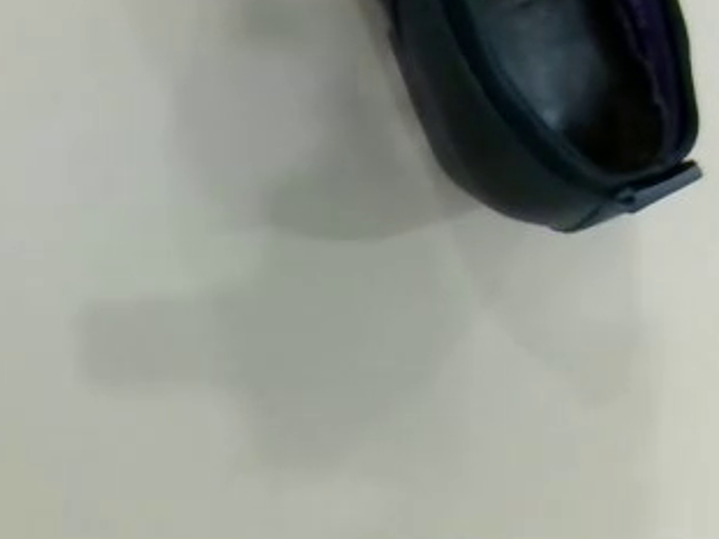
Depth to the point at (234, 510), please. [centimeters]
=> about 30.9 cm
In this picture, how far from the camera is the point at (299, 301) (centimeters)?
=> about 29.8 cm
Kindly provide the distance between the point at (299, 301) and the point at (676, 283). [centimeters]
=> about 15.6 cm
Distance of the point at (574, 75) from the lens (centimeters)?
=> about 25.0 cm
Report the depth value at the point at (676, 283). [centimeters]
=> about 33.1 cm
